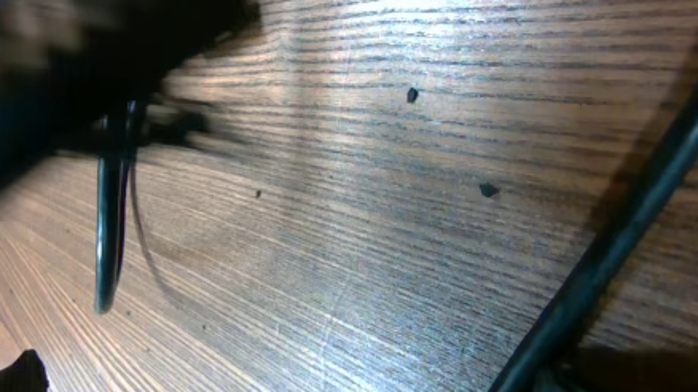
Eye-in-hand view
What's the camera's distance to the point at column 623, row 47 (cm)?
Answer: 9.0 cm
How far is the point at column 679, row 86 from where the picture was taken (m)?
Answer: 0.085 m
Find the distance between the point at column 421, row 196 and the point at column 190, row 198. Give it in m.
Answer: 0.102 m
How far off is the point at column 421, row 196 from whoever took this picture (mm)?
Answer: 119 mm
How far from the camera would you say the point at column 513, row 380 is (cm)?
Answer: 10.5 cm
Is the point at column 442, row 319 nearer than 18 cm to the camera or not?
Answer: yes
